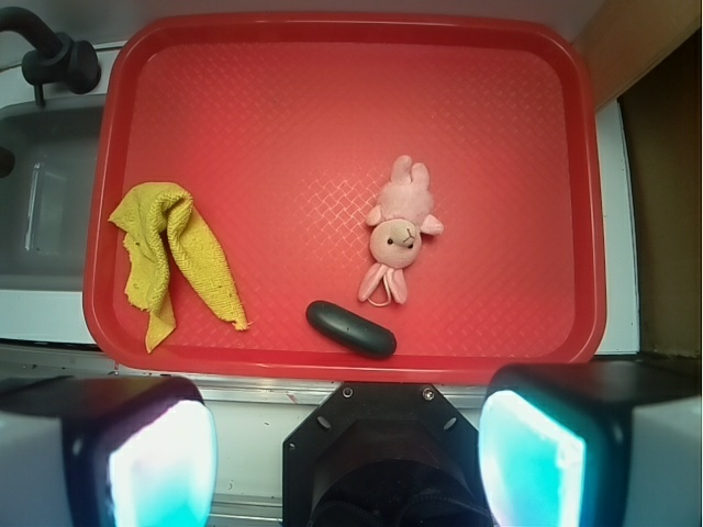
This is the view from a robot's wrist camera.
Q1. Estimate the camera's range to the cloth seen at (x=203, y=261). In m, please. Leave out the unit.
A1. 0.282

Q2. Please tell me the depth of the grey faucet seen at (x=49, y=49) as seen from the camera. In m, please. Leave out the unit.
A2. 0.291

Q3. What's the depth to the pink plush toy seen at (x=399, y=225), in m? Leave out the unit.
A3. 0.275

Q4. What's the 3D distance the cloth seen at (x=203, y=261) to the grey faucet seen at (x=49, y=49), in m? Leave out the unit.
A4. 0.243

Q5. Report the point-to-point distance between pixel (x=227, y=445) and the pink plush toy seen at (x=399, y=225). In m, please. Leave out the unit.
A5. 0.223

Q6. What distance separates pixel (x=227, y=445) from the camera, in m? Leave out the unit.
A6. 0.289

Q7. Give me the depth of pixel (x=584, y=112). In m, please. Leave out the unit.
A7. 0.292

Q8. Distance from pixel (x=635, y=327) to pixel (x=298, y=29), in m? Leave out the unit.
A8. 0.391

